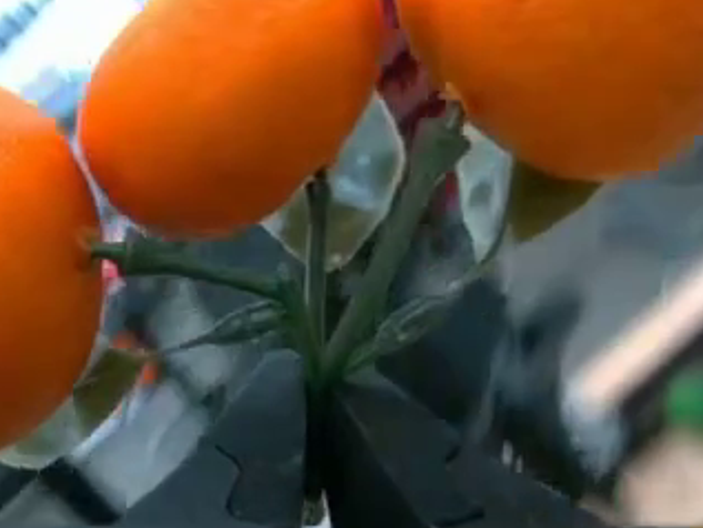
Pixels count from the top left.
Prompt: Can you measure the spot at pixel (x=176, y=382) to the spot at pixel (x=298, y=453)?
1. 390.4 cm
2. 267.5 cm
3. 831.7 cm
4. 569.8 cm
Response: 2

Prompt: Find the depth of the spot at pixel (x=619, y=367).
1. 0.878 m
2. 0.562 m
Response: 1

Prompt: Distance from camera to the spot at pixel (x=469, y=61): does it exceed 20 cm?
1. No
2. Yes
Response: 1

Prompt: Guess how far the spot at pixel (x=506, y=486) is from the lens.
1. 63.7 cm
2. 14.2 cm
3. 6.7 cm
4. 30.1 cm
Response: 3

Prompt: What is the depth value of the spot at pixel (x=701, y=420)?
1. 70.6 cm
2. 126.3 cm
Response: 1

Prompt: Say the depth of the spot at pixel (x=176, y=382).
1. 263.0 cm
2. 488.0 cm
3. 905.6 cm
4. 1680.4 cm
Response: 1

